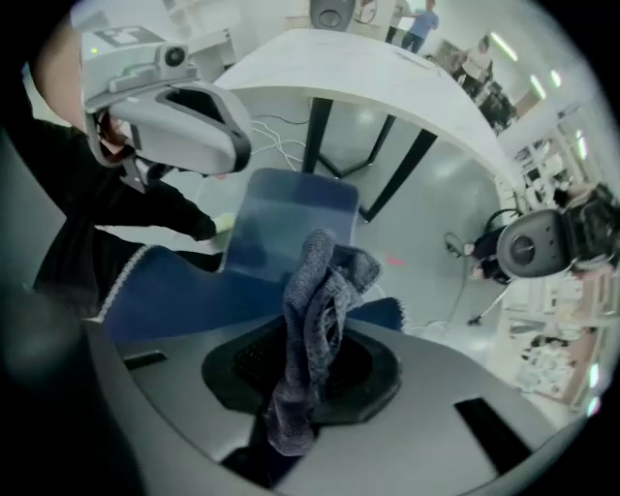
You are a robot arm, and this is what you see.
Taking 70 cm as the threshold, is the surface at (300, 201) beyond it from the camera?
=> no
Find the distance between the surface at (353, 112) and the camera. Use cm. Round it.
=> Looking through the camera, the surface at (353, 112) is about 108 cm away.
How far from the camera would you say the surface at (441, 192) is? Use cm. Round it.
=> Along the camera's viewing axis, the surface at (441, 192) is 101 cm out.
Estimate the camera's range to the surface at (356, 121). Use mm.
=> From the lens, the surface at (356, 121) is about 1056 mm away.
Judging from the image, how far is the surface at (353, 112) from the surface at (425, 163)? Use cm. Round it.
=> The distance separating the surface at (353, 112) and the surface at (425, 163) is roughly 84 cm.
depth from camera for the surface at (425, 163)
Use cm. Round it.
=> The distance from the camera to the surface at (425, 163) is 105 cm.
